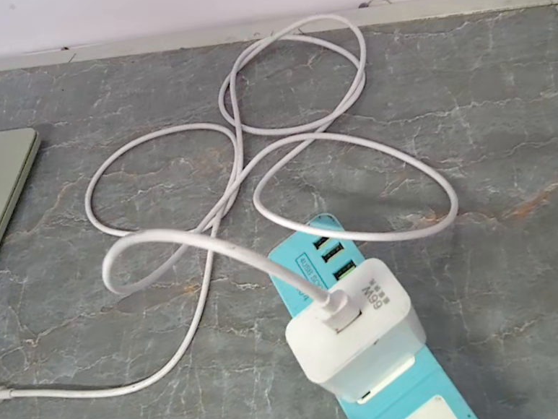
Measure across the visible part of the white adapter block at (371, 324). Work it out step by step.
True span ≈ 4.9 cm
Edges: (306, 374), (408, 296)
Apparent span = √((408 − 306)² + (374 − 296)²) = 128 px
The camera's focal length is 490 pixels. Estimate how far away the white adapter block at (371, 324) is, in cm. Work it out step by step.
Distance = focal length × true span / apparent span = 490 × 4.9 / 128 = 18.8 cm
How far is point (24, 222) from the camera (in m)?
0.406
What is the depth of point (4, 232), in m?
0.407
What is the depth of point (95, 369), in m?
0.318
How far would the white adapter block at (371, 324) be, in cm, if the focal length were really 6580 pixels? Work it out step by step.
Distance = focal length × true span / apparent span = 6580 × 4.9 / 128 = 251.9 cm
